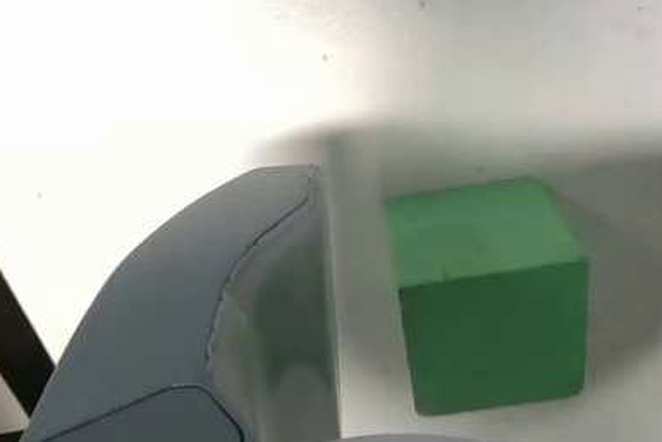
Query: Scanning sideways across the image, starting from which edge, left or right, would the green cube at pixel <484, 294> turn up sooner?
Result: Right
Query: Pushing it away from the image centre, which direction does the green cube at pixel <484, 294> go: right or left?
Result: Right
